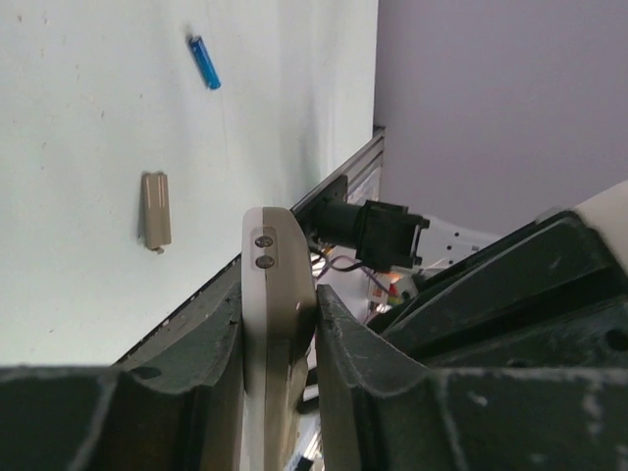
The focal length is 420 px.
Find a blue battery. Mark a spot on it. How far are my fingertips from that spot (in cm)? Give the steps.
Where the fingertips would meet: at (285, 290), depth ≈ 14.9 cm
Blue battery: at (195, 41), depth ≈ 32.2 cm
Forward = object depth - fingertip depth = 32.2 - 14.9 = 17.3 cm
Right of the fingertips ≈ -7.1 cm
Down from the fingertips ≈ -16.8 cm
Straight-line distance = sqrt(forward^2 + right^2 + down^2) = sqrt(17.3^2 + (-7.1)^2 + (-16.8)^2) = 25.1 cm
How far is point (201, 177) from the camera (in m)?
0.371
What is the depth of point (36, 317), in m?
0.257
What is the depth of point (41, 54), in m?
0.229
